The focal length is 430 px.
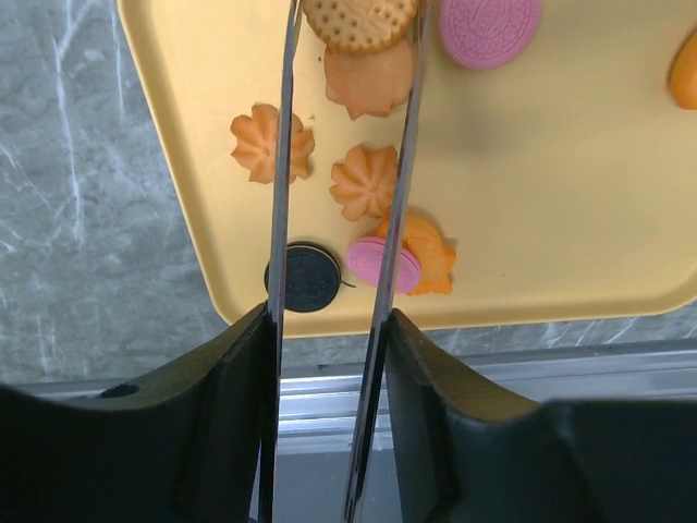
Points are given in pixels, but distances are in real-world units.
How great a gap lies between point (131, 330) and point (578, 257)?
300mm

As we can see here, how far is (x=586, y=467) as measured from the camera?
0.102 feet

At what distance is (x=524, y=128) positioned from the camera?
8.54 inches

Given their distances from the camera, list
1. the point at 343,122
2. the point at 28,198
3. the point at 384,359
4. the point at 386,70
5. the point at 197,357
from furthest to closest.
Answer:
1. the point at 28,198
2. the point at 343,122
3. the point at 386,70
4. the point at 384,359
5. the point at 197,357

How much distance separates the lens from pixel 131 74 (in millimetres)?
209

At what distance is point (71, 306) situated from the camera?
28.7cm

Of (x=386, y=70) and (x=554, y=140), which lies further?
(x=554, y=140)

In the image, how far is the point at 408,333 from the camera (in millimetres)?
113

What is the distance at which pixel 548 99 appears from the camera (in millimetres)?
209

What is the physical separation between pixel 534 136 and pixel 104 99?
22.2 cm

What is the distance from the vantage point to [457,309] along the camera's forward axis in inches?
10.99

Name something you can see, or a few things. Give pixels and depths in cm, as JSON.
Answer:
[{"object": "round tan biscuit", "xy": [359, 22], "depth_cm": 17.5}, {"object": "yellow tray", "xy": [545, 218], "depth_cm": 24.4}]

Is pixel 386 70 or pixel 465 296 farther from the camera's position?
pixel 465 296

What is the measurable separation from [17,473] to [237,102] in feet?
0.665

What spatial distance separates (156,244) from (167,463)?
22.4 centimetres

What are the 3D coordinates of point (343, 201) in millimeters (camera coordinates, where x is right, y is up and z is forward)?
(-2, 35, 236)

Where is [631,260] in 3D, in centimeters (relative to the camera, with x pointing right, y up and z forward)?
(17.4, 0.2, 25.8)

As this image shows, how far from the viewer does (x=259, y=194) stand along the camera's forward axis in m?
0.238
